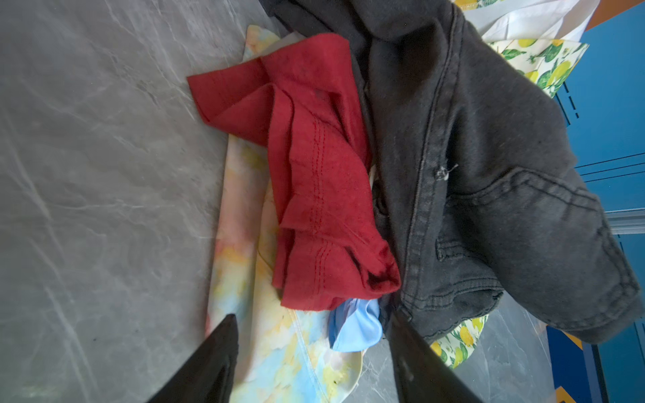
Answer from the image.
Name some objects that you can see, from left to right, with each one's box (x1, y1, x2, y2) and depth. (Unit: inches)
red cloth: [188, 34, 400, 310]; 6.4 in
pastel tie-dye fabric: [206, 26, 362, 403]; 5.8 in
dark gray denim garment: [262, 0, 643, 343]; 5.4 in
light blue cloth: [329, 299, 383, 352]; 7.3 in
lemon print fabric: [431, 315, 488, 368]; 10.5 in
lemon print fabric: [489, 39, 589, 97]; 9.7 in

